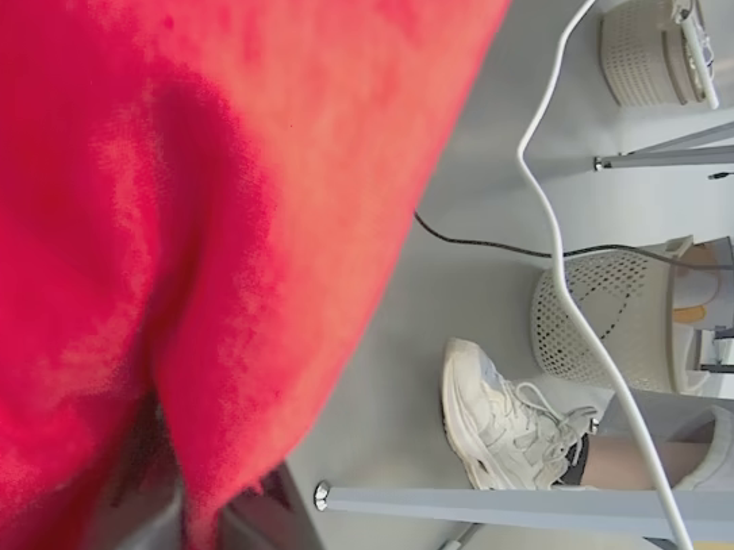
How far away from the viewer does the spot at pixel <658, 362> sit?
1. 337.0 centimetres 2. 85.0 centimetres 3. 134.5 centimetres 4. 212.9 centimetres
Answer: 3. 134.5 centimetres
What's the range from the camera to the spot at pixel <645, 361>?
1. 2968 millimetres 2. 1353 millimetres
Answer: 2. 1353 millimetres
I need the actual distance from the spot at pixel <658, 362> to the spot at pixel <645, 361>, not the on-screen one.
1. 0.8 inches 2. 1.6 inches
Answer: 1. 0.8 inches
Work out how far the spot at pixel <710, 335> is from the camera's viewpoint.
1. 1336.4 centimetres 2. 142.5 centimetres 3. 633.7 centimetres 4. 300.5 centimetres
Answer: 2. 142.5 centimetres
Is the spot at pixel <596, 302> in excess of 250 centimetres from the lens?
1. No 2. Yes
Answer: 1. No
